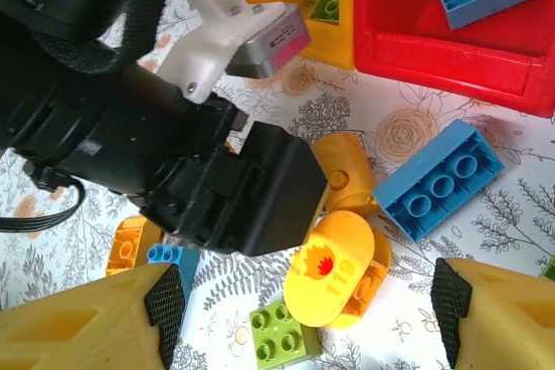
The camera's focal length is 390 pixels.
> If the arm adds an item to the right end of the row formed by the long blue brick at (456, 164) and the orange lego at (336, 274), which one does it go next to, the orange lego at (336, 274) or the long blue brick at (456, 164)?
A. the long blue brick
B. the orange lego
A
> Looking at a see-through print of this image from behind, is the long blue brick at (456, 164) to the left or right of the orange lego at (336, 274)?
A. right
B. left
B
